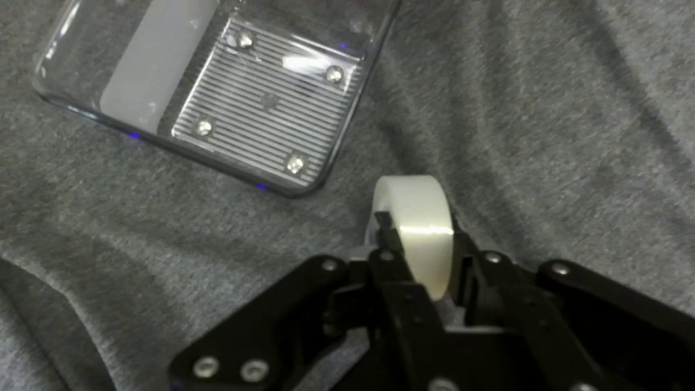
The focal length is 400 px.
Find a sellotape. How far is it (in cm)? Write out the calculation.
Position in the image: (421, 203)
Edges: (390, 175), (452, 269)
Size in pixels = √((452 − 390)² + (269 − 175)²) = 113 px
Physical size ≈ 5.0 cm
Distance from the camera = focal length × physical size ÷ size in pixels = 400 × 5.0 ÷ 113 = 17.7 cm
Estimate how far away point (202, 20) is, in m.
0.202
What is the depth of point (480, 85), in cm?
20.5
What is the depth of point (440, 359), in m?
0.076
